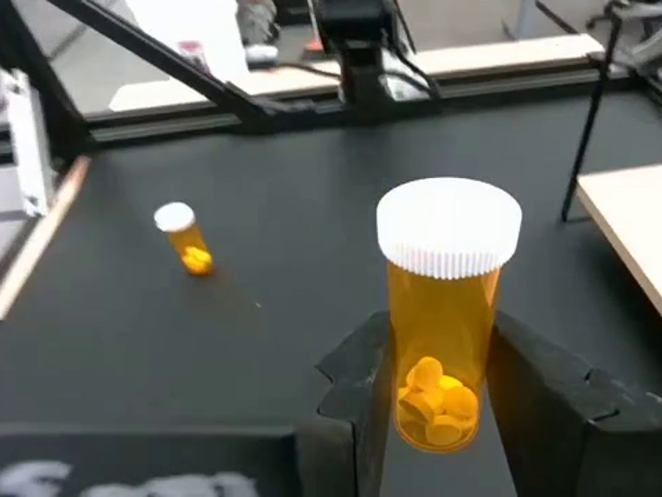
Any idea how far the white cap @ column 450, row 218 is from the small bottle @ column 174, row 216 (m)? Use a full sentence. The white cap @ column 450, row 218 and the small bottle @ column 174, row 216 are 0.326 m apart.
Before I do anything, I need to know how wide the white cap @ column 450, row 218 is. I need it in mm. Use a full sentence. For the white cap @ column 450, row 218, the width is 27 mm.
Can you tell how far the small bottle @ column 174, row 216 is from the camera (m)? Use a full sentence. From the lens, the small bottle @ column 174, row 216 is about 0.356 m away.
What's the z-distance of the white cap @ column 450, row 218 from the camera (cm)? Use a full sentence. The depth of the white cap @ column 450, row 218 is 8.9 cm.
